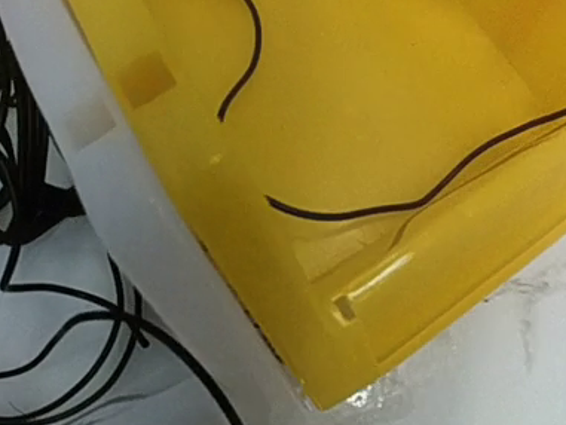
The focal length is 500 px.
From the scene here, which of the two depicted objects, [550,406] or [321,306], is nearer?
[321,306]

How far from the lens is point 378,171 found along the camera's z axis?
0.140m

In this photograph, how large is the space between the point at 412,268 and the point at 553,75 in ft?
0.286

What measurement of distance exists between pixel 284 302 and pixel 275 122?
0.076m

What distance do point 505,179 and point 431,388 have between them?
0.068 meters

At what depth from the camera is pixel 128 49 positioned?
0.067 metres

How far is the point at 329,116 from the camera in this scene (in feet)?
0.472

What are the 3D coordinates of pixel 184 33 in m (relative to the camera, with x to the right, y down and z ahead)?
(-0.031, -0.057, 0.150)

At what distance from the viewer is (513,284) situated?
0.446 ft

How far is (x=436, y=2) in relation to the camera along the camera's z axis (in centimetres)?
15.2

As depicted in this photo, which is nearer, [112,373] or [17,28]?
[17,28]

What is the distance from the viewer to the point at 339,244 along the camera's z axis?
0.445 feet

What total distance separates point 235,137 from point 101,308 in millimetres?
62

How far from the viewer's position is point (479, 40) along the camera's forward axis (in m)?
0.148

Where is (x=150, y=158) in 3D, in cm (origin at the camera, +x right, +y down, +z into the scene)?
(-1.8, -0.7, 6.5)

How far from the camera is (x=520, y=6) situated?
12.7 centimetres

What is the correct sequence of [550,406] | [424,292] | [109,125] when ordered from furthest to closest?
[550,406], [424,292], [109,125]

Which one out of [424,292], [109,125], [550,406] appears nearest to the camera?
[109,125]

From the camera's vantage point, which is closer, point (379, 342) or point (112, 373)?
point (379, 342)

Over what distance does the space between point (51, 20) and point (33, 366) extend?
10.3 centimetres

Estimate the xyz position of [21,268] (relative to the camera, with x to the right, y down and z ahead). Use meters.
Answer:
(-0.078, 0.017, 0.135)

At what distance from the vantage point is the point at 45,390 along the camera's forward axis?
12.8cm

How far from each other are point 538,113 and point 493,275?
2.72 inches
